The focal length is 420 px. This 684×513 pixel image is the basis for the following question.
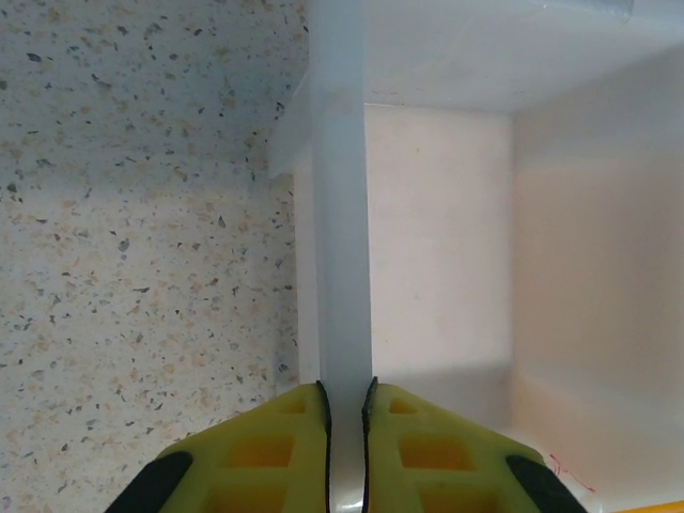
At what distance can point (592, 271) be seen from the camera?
0.152 meters

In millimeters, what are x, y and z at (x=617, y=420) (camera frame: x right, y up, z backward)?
(99, -59, -147)

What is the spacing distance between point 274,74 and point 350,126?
95 millimetres

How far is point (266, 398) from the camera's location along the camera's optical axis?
161 millimetres

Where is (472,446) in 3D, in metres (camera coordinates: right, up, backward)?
(0.020, -0.029, -0.064)

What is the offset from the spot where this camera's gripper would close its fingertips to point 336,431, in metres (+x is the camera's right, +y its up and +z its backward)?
(-0.002, 0.000, 0.012)

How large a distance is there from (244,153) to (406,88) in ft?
0.205

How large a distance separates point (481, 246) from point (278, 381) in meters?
0.099

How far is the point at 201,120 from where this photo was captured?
0.488ft

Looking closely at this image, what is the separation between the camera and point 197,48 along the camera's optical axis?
0.483 ft

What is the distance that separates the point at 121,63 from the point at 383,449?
0.483 feet

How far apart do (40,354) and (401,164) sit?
0.143 m

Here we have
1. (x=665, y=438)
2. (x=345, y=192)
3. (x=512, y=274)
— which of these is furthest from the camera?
(x=512, y=274)

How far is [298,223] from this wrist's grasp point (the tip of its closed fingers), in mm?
81

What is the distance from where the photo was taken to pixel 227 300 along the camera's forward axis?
0.154 meters

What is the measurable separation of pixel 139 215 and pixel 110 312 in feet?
0.115

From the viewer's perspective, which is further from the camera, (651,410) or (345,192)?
(651,410)

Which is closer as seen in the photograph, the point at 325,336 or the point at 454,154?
the point at 325,336

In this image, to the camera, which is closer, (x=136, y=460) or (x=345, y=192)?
(x=345, y=192)

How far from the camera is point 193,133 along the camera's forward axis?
14.8 centimetres

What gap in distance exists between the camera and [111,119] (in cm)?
14.0

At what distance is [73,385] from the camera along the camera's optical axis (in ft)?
0.461

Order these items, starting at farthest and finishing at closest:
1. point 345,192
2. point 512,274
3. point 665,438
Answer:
point 512,274 > point 665,438 > point 345,192

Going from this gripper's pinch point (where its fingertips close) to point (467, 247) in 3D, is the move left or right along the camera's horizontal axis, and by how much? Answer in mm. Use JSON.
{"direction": "right", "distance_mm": 51}

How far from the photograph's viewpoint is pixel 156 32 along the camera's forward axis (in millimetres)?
143

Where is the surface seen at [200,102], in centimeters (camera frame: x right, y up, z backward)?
(-5.1, 5.5, -14.8)

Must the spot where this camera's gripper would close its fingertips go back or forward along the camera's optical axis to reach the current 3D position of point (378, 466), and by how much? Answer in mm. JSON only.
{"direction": "back", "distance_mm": 34}
